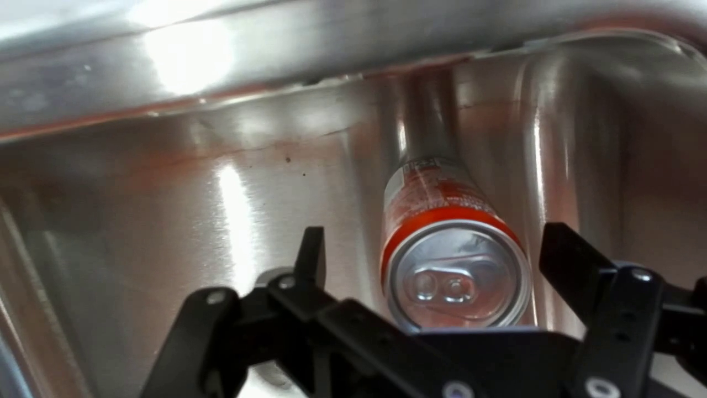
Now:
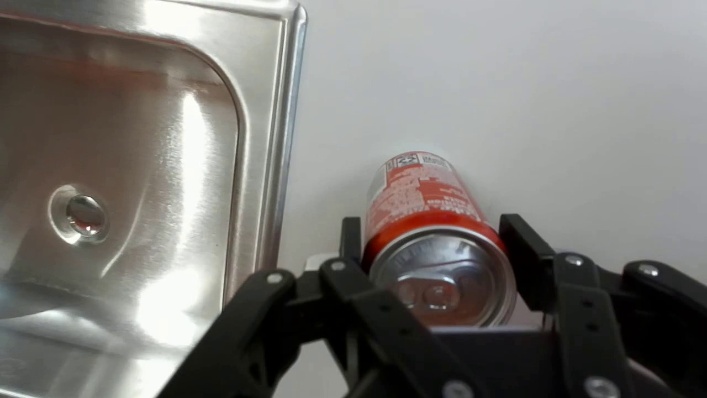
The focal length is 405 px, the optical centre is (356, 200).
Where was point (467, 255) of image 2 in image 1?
moved
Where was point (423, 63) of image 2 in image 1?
out of view
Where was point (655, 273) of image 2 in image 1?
on the gripper
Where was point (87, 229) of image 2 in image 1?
out of view
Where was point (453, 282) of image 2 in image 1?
moved
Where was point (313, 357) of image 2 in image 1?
out of view
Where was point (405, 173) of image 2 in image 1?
moved
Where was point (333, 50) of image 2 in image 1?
out of view
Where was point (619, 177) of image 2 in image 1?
out of view
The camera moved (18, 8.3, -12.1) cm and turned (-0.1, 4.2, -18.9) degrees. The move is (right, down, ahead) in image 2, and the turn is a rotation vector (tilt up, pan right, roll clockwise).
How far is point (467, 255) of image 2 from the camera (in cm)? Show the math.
Match in image 1: it moved, so can't triangulate
Depth ≈ 14.2 cm
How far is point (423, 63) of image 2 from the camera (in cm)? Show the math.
Match in image 1: out of view, so can't triangulate
Depth ≈ 23.4 cm
